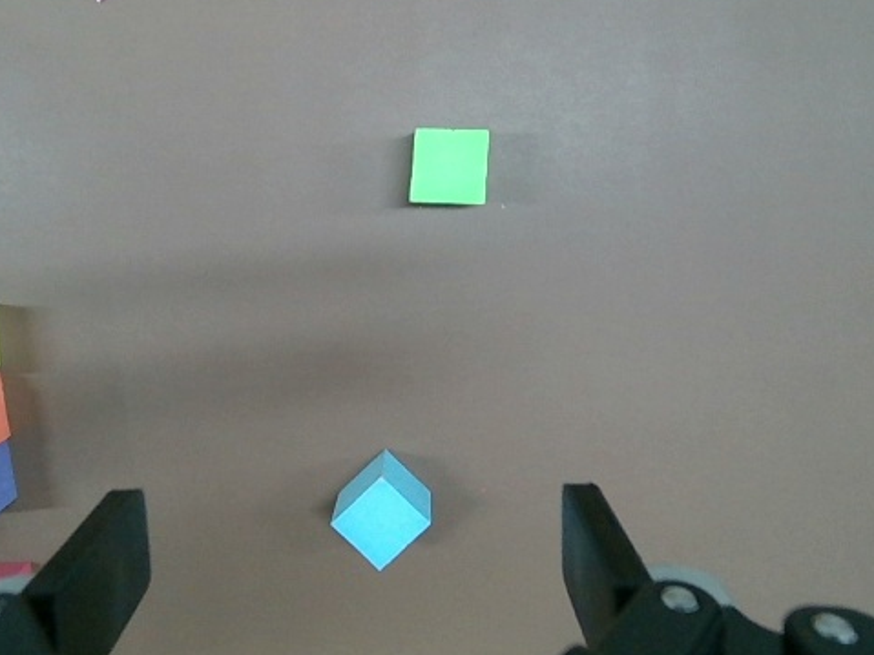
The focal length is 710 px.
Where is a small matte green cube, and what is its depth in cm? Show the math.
Position in the image: (449, 157)
Edge pixels: (412, 165), (485, 168)
Apparent size = √((485 − 412)² + (168 − 165)²) = 73 px
Physical size ≈ 5.7 cm
Depth = focal length × physical size ÷ apparent size = 710 × 5.7 ÷ 73 = 55.4 cm
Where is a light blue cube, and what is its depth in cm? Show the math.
Position in the image: (385, 504)
Edge pixels: (350, 543), (414, 479)
Apparent size = √((414 − 350)² + (543 − 479)²) = 91 px
Physical size ≈ 7.5 cm
Depth = focal length × physical size ÷ apparent size = 710 × 7.5 ÷ 91 = 58.5 cm
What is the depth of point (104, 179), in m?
0.623
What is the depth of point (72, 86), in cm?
61.6
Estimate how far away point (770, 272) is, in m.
0.613
